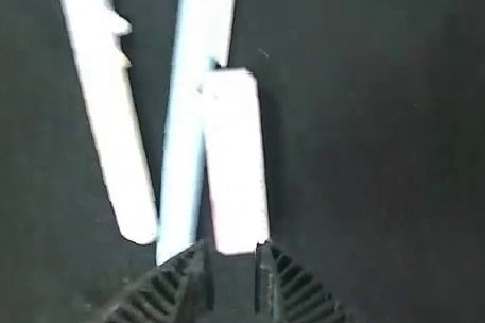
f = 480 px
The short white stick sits 15.5 centimeters from the camera.
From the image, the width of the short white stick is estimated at 1.8 centimeters.
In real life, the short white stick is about 6.0 centimeters long.
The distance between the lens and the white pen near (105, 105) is 16.5 centimeters.
